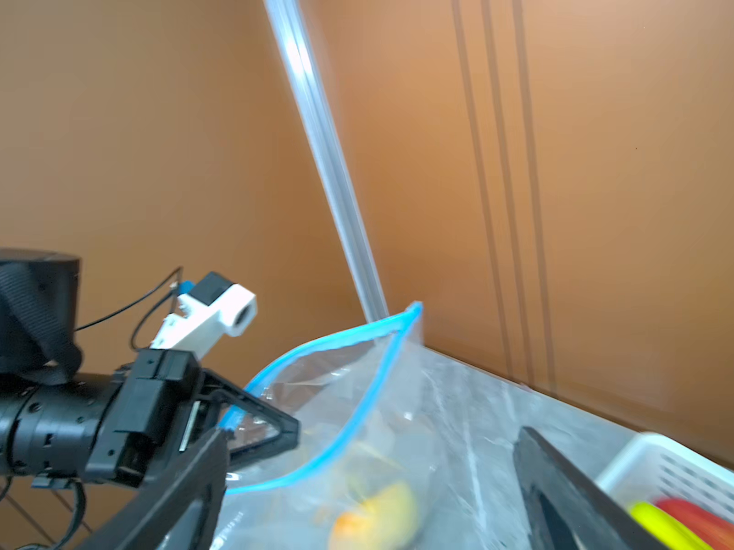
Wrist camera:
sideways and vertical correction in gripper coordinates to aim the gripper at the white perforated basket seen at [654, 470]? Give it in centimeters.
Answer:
right 29.8 cm, then down 23.6 cm
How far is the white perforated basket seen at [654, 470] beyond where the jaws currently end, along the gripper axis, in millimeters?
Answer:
142 mm
